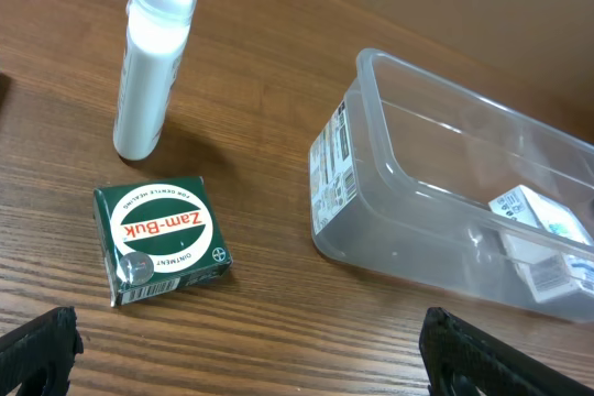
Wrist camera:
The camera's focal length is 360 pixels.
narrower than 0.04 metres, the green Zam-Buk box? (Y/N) N
